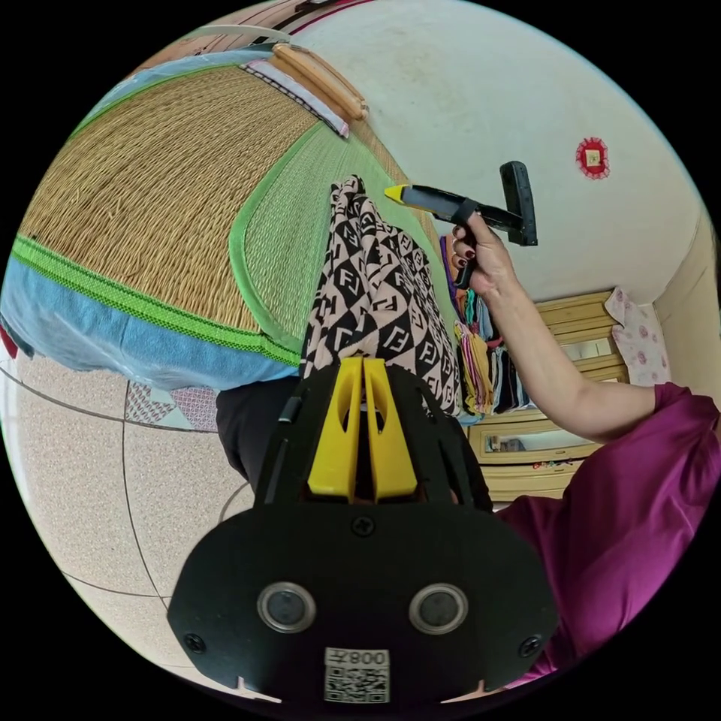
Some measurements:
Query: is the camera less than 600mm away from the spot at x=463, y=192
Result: no
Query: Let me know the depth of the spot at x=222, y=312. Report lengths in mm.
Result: 166mm
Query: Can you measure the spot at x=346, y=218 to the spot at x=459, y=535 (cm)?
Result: 38cm
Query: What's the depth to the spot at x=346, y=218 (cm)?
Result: 29cm
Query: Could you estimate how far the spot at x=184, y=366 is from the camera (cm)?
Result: 16cm
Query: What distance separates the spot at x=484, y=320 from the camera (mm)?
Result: 1733mm
